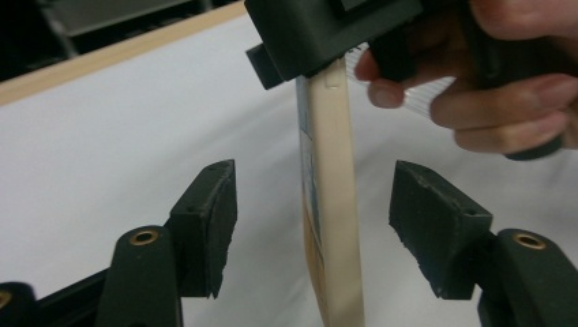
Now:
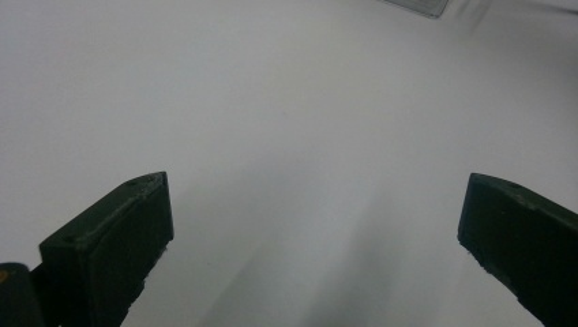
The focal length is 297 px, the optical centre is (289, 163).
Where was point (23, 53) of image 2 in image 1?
[77, 181]
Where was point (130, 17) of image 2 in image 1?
[176, 135]
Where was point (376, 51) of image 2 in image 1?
hidden
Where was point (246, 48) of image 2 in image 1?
[282, 186]
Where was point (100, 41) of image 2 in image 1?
[143, 168]
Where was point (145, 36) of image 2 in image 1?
[185, 162]
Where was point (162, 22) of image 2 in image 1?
[205, 144]
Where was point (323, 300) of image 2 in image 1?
out of view
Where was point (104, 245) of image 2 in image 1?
on the gripper
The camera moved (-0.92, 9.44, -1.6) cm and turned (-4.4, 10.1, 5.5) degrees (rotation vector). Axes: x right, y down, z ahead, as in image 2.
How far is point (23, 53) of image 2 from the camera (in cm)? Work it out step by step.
Match in image 1: (77, 181)
Lens distortion: small
With the camera's turn undone = (77, 181) rotated by (4.4, -10.1, -5.5) degrees = (-11, 185)
Shift in y = 185 - 53 = 132 px
Pixels from centre = 185 - 163 = 22 px
Depth = (focal length · move down - pixels from centre · move ahead) / shift = (297 · 9.44 - 22 · (-1.6)) / 132 = (2803.68 - (-35.2)) / 132 = 2838.88 / 132 = 21.5 cm
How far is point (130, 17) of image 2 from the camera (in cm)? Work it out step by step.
Match in image 1: (176, 135)
Lens distortion: small
With the camera's turn undone = (176, 135) rotated by (4.4, -10.1, -5.5) degrees = (106, 123)
Shift in y = 123 - 17 = 106 px
Pixels from centre = 123 - 163 = -40 px
Depth = (focal length · move down - pixels from centre · move ahead) / shift = (297 · 9.44 - (-40) · (-1.6)) / 106 = (2803.68 - 64) / 106 = 2739.68 / 106 = 25.8 cm
